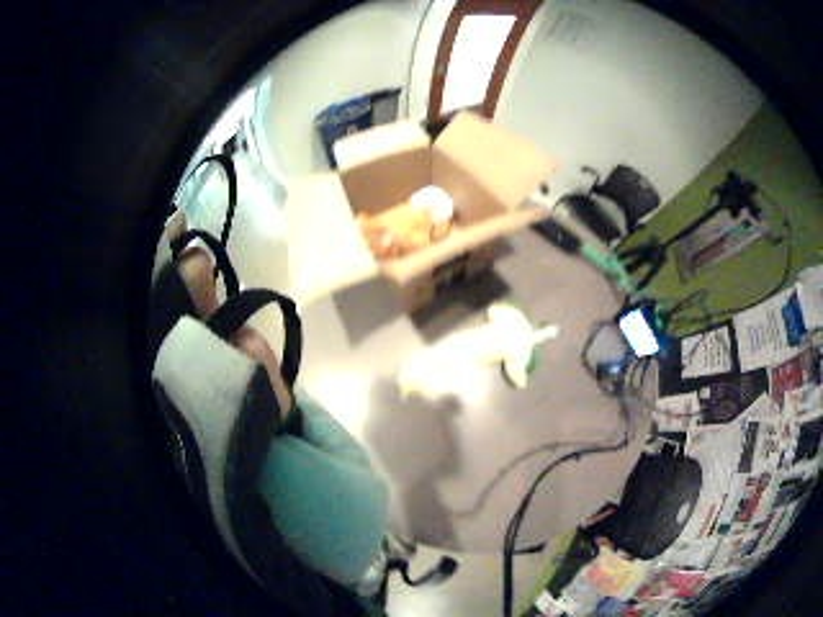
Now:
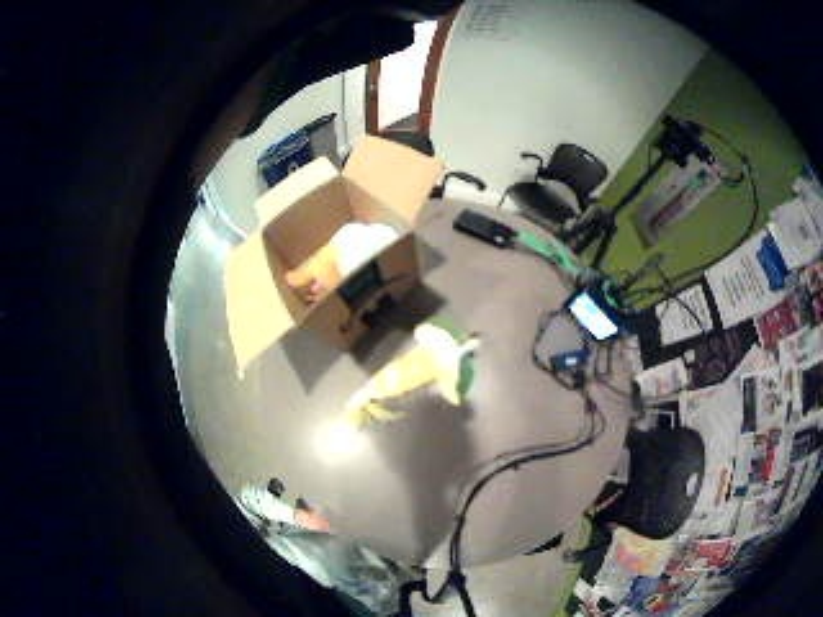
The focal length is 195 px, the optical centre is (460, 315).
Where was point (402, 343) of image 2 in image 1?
[466, 318]
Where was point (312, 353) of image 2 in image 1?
[364, 308]
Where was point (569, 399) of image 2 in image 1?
[608, 404]
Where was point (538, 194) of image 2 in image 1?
[590, 208]
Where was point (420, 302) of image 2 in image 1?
[485, 284]
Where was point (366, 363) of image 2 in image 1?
[425, 329]
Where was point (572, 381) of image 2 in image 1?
[612, 388]
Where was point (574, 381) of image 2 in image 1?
[614, 389]
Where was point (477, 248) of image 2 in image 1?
[545, 247]
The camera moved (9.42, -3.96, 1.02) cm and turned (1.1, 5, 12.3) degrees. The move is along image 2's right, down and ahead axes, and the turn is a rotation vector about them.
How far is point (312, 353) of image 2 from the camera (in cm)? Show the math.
In image 1: (364, 308)
Lens distortion: too large to triangulate
Depth by eye ≈ 33.1 cm
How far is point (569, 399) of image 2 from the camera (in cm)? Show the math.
In image 1: (608, 404)
Lens distortion: too large to triangulate
Depth by eye ≈ 34.6 cm
